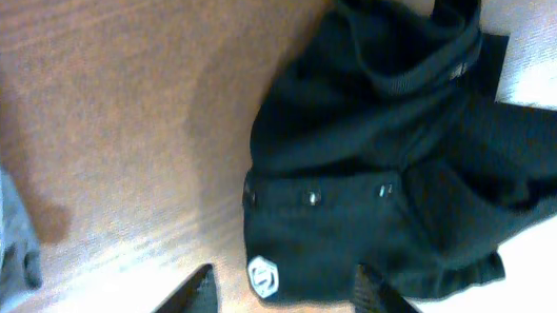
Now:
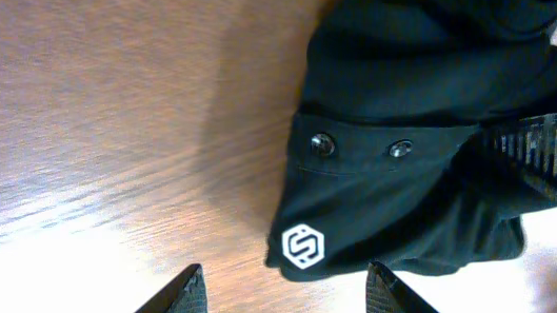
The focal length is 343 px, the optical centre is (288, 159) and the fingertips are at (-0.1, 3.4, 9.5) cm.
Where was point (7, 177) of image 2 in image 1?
[92, 232]
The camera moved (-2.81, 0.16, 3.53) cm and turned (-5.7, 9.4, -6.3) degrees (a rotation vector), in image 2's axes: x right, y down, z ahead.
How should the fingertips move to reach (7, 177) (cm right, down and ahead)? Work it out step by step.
Same point in image 1: (92, 232)
Lens distortion: small
With the camera's turn undone = (92, 232) rotated by (5.7, -9.4, 6.3) degrees = (6, 176)
Shift in x = 6 - 7 = -1 px, too small to triangulate
Estimated depth ≈ 18.3 cm
Right of the camera ≈ -15.2 cm
Down from the camera ≈ 1.0 cm
Offset = (right, down, depth) - fingertips = (-15.2, 1.0, 18.3) - (-0.1, 3.4, 9.5) = (-15.1, -2.4, 8.8) cm
Between the fingers? no
